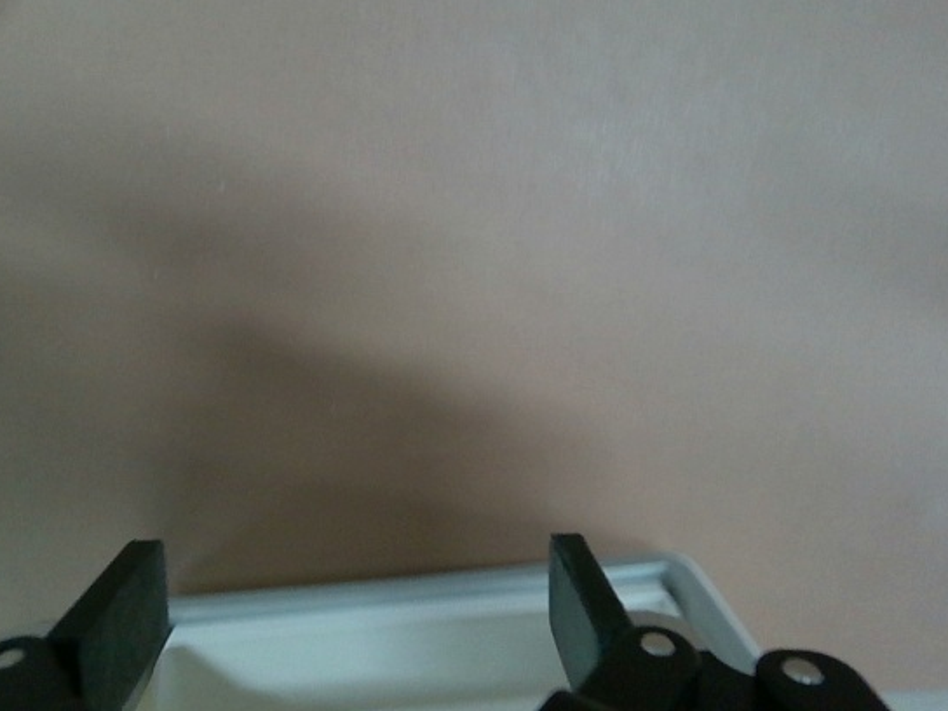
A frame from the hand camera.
Say the depth of the white drawer @ (x=413, y=643).
(1) 15.2 centimetres
(2) 32.9 centimetres
(3) 3.3 centimetres
(4) 7.1 centimetres
Answer:
(2) 32.9 centimetres
How far left or right of the fingertips is the white drawer @ (x=413, y=643) (cm)?
Answer:
Right: 1.6 centimetres.
